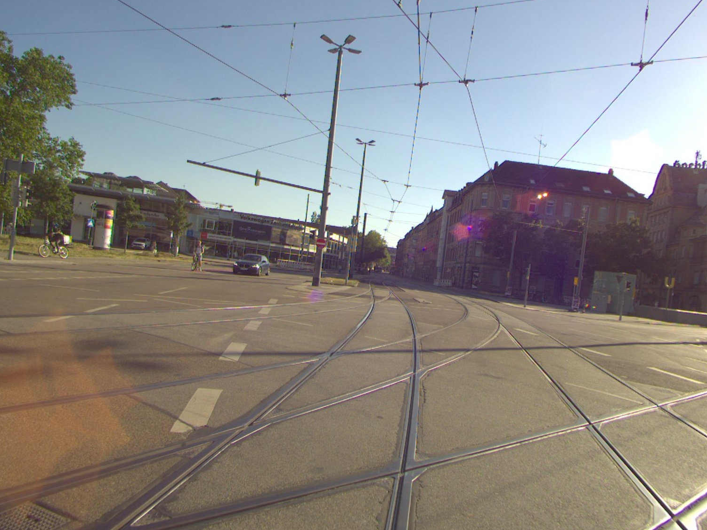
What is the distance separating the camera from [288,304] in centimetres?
1536

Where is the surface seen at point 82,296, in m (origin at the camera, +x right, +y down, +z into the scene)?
(-6.22, 0.70, 10.91)

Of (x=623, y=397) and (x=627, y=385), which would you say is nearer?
(x=623, y=397)

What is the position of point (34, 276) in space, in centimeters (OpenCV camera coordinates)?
(-961, 32, 1437)

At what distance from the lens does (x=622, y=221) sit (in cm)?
5816

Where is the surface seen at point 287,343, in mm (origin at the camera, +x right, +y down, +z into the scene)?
(-1142, 1329, 8139)

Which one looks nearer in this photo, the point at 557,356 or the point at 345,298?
the point at 557,356

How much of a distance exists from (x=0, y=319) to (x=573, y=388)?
9.03m

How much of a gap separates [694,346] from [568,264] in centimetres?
5188

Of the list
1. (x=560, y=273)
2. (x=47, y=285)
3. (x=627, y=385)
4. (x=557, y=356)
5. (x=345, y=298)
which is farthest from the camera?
(x=560, y=273)

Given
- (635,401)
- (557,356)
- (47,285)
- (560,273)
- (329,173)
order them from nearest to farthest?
(635,401)
(557,356)
(47,285)
(329,173)
(560,273)

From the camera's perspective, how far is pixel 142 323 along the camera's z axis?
8465 millimetres

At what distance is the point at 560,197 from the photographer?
219 ft

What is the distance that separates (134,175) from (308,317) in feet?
241

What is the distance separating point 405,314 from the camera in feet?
55.0

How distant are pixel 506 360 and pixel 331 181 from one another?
19932 millimetres

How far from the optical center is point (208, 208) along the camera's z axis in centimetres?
7237

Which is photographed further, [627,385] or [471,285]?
[471,285]

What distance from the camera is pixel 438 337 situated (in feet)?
37.5

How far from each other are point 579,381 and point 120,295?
10759mm

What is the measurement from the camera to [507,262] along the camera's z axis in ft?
198

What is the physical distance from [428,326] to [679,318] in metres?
45.7

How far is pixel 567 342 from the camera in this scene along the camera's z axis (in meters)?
13.9
